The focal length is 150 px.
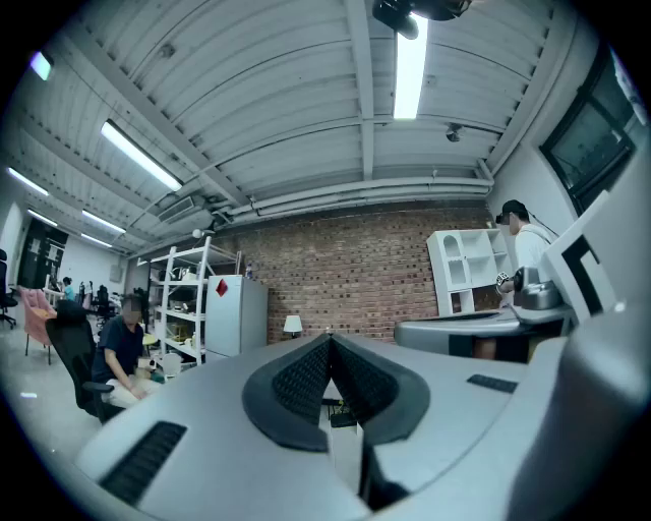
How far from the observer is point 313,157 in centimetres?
168.9

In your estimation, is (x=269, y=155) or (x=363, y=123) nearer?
(x=363, y=123)

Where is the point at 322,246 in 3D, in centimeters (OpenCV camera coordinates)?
(-5.8, -15.2, 202.0)

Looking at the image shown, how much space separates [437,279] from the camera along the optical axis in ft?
5.01

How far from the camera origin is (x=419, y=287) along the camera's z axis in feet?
5.37

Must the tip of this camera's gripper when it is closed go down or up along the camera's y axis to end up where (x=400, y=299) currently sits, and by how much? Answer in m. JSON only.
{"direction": "down", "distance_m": 0.425}

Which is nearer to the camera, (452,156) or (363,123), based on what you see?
(363,123)

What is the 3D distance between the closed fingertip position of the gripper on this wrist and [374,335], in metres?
1.78

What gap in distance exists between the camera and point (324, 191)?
1.75 m

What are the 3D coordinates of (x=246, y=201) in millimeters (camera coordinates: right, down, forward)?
(-1320, -922, 2273)

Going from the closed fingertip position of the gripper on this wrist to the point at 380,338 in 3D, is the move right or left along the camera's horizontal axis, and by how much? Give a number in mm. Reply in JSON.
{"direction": "right", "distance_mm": 595}

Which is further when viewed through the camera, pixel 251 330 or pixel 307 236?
pixel 307 236

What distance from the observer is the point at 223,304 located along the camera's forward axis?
1.40 meters

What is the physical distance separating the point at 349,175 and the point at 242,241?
1.94 metres

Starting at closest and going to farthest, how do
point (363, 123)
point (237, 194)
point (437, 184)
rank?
point (363, 123) → point (437, 184) → point (237, 194)

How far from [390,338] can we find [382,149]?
2.21 metres

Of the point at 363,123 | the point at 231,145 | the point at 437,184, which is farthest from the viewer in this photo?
the point at 437,184

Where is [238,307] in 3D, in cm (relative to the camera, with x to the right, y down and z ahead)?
(-88.0, 49.3, 136.7)

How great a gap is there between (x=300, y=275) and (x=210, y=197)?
2056mm

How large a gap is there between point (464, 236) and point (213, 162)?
324.0 cm

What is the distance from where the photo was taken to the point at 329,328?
1.72m

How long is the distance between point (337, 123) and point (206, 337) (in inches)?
102.94

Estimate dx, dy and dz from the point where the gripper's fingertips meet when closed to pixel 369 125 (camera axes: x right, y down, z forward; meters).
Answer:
(0.375, -1.257, 1.006)

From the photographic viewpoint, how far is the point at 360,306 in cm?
171.8

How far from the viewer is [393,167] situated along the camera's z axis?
1.82m

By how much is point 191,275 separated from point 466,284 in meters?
3.21

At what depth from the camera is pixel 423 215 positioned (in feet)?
6.12
